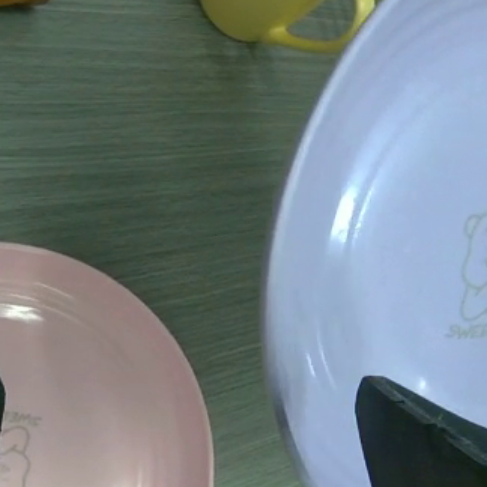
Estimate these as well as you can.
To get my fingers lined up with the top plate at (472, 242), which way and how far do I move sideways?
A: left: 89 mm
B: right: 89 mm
B: right: 89 mm
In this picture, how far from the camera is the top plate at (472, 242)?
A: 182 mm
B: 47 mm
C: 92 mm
A: 182 mm
